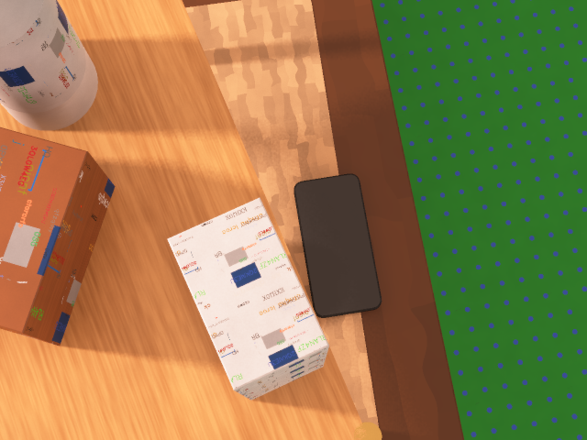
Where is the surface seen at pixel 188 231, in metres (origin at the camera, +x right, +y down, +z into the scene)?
(-0.059, 0.006, 0.505)

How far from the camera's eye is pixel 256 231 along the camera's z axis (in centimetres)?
50.5

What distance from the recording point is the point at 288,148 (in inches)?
40.58

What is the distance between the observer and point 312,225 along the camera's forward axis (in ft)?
3.283

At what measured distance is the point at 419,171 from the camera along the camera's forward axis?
5.716ft

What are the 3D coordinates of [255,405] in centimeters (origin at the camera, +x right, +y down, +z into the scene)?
(-2.8, 13.4, 64.7)

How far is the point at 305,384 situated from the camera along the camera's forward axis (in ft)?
2.132

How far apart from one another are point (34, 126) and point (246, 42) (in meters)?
0.423

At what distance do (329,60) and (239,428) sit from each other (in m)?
0.541

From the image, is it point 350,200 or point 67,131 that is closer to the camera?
point 67,131

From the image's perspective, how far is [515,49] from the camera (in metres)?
1.799

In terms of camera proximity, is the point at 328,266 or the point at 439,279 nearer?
the point at 328,266

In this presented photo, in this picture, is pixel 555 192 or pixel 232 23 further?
pixel 555 192

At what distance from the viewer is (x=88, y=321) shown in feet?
2.172

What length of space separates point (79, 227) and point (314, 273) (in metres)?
0.405

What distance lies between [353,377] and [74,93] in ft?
1.528

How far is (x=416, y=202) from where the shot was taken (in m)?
1.728
